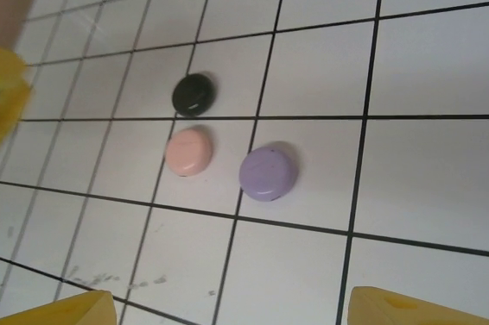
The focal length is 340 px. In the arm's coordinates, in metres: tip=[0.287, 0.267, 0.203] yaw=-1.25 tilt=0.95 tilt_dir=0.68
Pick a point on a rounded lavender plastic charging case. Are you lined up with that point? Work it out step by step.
Rounded lavender plastic charging case: pixel (269, 172)
Going straight down, the gripper lands at: (344, 316)
Error right in the picture ≈ -0.042 m
Error up in the picture ≈ 0.115 m
Picture right, in the arm's axes = (cos(yaw), sin(yaw)) = (cos(-1.25), sin(-1.25)) = (0.315, -0.949)
Picture up, in the arm's axes = (-sin(yaw), cos(yaw)) = (0.949, 0.315)
Move = error right · picture right + error up · picture up = -0.042 · (0.315, -0.949) + 0.115 · (0.949, 0.315) = (0.096, 0.076) m
Target = tip + move = (0.287, 0.267) + (0.096, 0.076) = (0.383, 0.343) m
Length of the move = √(0.096² + 0.076²) = 0.122 m
Lined up (within 0.02 m)? 0.122 ≥ 0.02, so no
